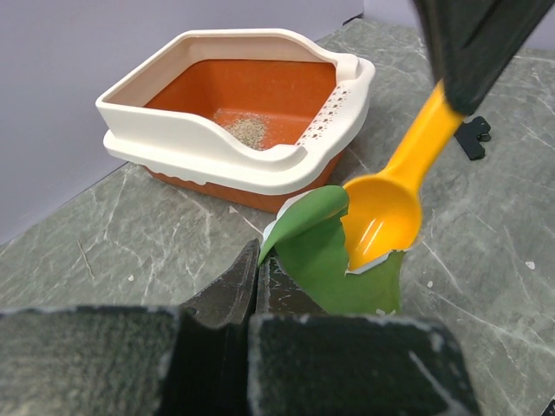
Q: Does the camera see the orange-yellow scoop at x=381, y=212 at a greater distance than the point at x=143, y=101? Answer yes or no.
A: No
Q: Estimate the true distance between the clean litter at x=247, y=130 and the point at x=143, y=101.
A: About 18.8 cm
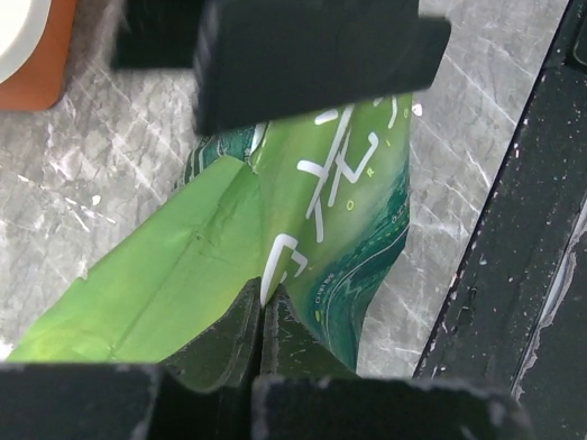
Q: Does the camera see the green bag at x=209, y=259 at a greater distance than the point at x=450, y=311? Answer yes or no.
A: No
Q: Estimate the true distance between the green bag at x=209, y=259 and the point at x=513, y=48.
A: About 30.0 cm
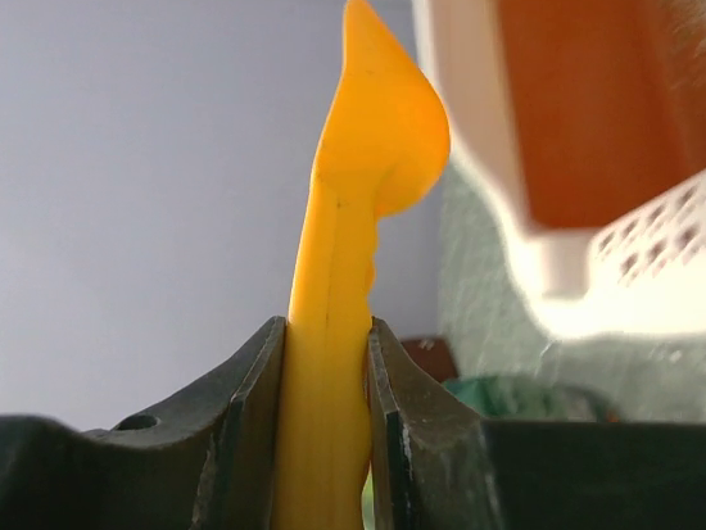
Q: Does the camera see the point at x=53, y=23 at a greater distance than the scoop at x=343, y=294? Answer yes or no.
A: Yes
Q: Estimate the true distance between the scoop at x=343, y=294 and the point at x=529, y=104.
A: About 23.1 cm
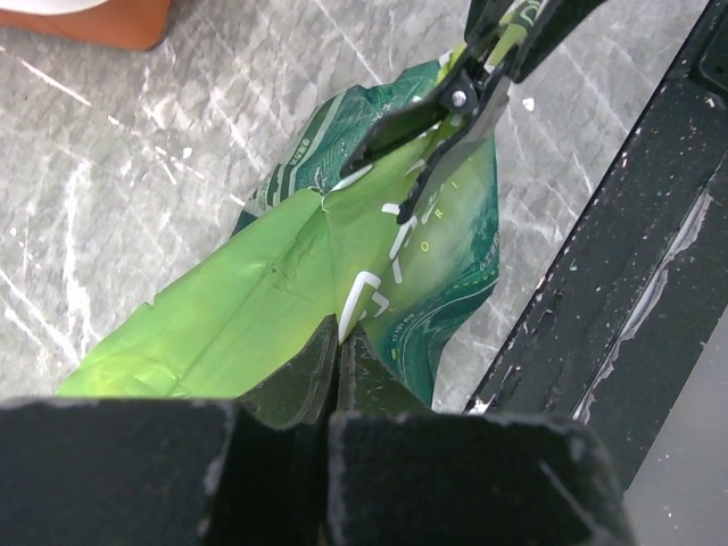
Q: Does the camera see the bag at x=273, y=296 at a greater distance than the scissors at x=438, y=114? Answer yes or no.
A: Yes
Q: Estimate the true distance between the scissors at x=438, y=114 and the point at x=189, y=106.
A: About 23.5 cm
